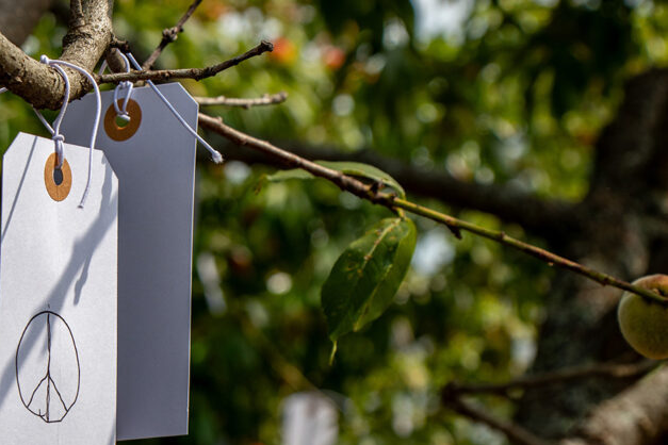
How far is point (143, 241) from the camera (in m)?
1.206
